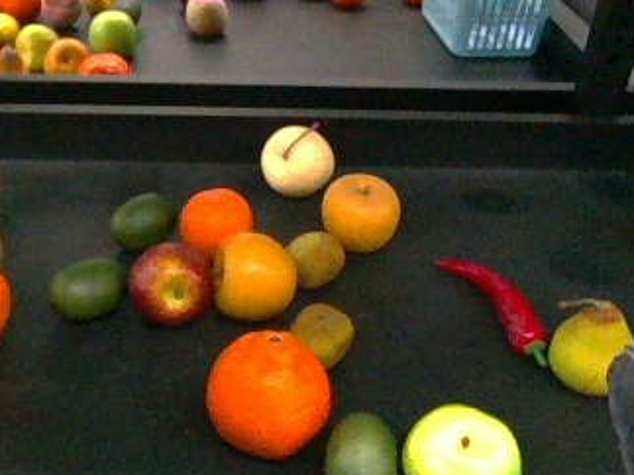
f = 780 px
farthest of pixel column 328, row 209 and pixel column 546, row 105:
Pixel column 546, row 105.
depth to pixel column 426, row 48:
1.371 metres.
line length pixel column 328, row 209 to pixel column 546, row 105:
0.404 metres.
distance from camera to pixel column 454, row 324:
0.778 metres.
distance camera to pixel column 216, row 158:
1.006 metres.
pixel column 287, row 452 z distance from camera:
0.607 metres.
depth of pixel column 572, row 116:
1.042 metres.
